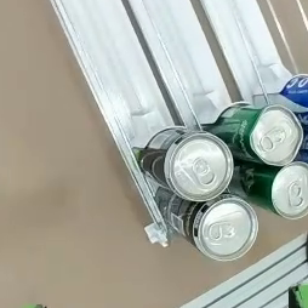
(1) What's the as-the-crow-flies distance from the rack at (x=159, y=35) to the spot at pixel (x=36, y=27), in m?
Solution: around 0.130 m
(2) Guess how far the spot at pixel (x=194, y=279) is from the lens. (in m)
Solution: around 0.506 m
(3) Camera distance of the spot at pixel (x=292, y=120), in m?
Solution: around 0.363 m
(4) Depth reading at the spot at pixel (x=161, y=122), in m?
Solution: around 0.469 m
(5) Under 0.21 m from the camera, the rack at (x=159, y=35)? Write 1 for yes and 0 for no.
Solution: 0
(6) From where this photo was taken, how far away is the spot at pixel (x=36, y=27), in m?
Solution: around 0.436 m
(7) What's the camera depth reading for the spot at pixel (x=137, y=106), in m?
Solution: around 0.464 m
